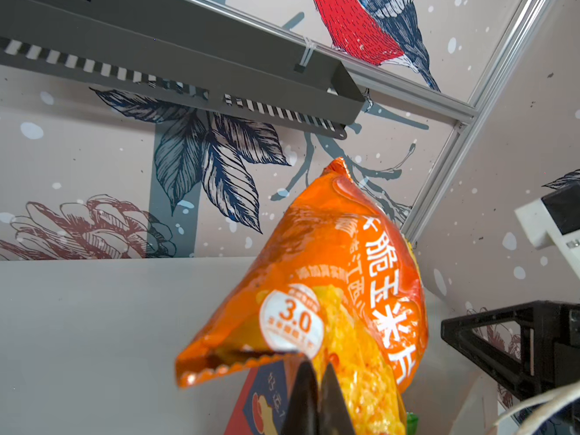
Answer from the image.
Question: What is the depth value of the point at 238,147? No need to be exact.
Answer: 56 cm

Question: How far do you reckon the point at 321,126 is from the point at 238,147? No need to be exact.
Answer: 19 cm

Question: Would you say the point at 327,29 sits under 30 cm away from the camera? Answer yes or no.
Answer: no

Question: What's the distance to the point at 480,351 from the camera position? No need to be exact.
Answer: 23 cm

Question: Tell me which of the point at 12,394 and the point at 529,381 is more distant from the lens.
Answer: the point at 12,394

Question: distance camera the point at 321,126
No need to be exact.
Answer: 43 cm

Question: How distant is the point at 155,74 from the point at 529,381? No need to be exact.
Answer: 40 cm

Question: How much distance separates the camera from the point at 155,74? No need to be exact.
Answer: 31 cm

